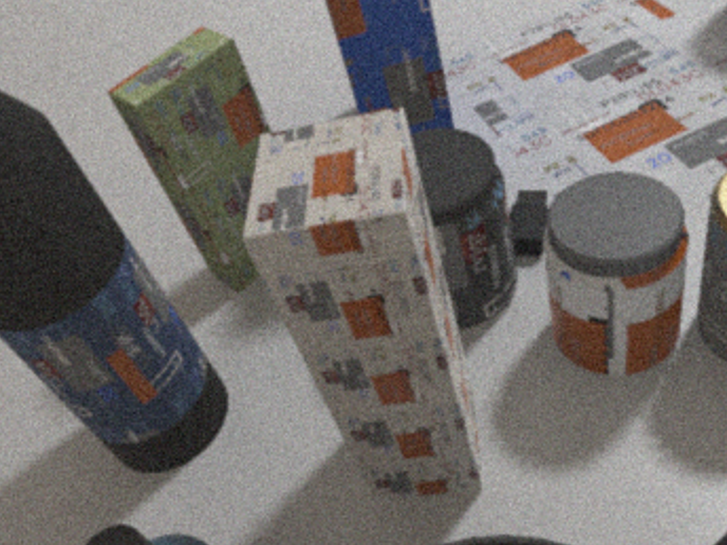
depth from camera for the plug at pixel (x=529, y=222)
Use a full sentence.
The plug at pixel (x=529, y=222) lies at roughly 555 millimeters from the camera.
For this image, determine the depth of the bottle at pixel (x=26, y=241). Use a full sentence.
The estimated depth of the bottle at pixel (x=26, y=241) from the camera is 367 millimeters.
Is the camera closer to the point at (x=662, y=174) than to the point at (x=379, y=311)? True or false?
false
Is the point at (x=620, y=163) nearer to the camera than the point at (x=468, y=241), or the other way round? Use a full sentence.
Comparing the point at (x=468, y=241) and the point at (x=620, y=163), the smaller distance from the camera belongs to the point at (x=468, y=241).
